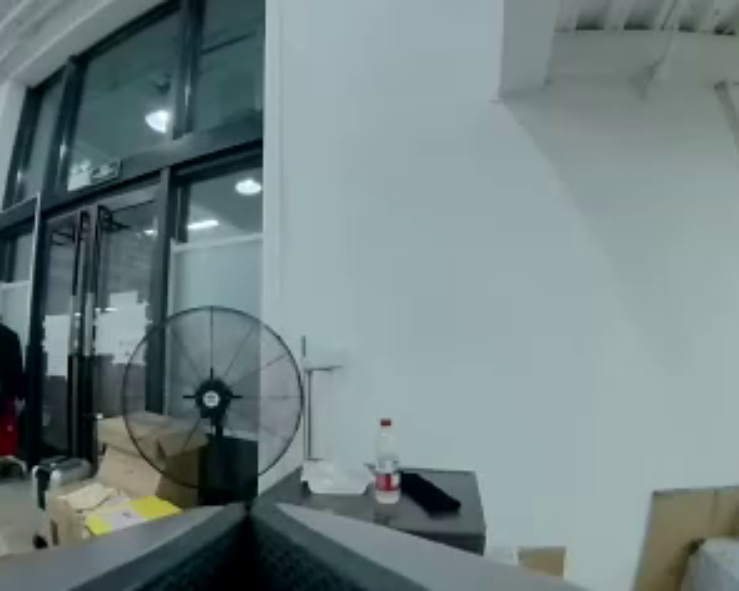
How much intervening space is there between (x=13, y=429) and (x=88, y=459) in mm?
890

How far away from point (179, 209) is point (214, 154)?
492 mm

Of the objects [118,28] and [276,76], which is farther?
[118,28]

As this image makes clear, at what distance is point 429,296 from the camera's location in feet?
5.321

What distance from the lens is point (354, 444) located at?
1594 millimetres

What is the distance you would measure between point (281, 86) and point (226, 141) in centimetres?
55.9

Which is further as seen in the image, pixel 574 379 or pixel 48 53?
pixel 48 53

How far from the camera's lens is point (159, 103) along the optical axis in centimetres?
268.2

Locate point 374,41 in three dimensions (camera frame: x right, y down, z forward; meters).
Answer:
(0.090, -1.309, 1.837)

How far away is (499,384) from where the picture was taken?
4.973 ft

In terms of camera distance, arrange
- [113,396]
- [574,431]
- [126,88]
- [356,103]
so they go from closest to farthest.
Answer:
[574,431] < [356,103] < [113,396] < [126,88]

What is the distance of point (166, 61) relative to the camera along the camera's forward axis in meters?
2.741

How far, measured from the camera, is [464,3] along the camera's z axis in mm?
1742

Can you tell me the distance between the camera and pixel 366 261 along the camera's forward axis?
5.570 feet

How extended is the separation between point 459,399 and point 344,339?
0.540 m

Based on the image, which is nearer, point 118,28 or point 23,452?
point 23,452

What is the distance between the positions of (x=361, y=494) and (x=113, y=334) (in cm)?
235.7

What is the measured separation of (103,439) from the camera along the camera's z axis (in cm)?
168.6

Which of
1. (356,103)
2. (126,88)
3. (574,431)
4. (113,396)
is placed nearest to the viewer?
(574,431)

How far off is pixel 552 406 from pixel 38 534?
2.836 m

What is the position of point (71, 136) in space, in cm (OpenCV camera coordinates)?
(-291.7, -175.1, 297.1)

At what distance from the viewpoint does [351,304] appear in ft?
5.526

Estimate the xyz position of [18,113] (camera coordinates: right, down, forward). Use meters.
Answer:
(-4.113, -2.446, 3.180)
